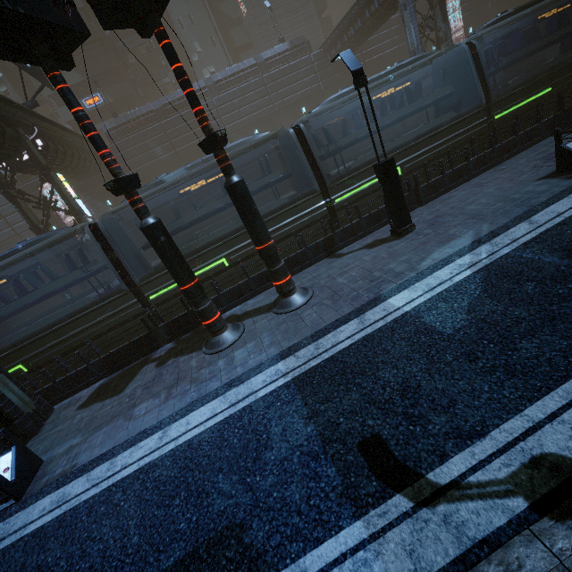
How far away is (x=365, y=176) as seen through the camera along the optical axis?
39.0ft

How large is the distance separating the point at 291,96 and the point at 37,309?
121ft

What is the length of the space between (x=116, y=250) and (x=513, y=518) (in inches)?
466

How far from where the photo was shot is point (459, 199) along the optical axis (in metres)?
10.3

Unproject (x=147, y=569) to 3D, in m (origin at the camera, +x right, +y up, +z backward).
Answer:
(-1.89, -3.85, -3.88)

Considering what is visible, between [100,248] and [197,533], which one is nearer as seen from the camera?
[197,533]

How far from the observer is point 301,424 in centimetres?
484

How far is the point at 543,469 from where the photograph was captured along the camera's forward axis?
3055 mm

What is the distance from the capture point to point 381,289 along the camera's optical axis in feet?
24.3

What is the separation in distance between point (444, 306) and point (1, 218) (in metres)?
39.4

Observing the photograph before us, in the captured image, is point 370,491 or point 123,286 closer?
point 370,491

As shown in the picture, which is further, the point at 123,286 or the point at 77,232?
the point at 77,232

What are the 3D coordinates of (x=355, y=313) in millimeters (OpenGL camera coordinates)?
(1691, -665, -6980)

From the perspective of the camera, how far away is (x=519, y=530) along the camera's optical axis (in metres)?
2.76

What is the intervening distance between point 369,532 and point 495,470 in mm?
1576

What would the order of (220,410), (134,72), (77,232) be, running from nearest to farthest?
1. (220,410)
2. (77,232)
3. (134,72)

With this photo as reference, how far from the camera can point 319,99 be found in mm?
33188

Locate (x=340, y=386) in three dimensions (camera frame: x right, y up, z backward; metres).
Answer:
(0.98, -1.83, -5.20)

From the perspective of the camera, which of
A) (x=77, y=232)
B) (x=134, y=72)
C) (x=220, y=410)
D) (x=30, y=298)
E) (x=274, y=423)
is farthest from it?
(x=134, y=72)

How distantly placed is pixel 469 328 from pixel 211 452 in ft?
16.8

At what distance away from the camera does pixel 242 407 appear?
5.82 meters

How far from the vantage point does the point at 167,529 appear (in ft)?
13.9

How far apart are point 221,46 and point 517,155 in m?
46.5
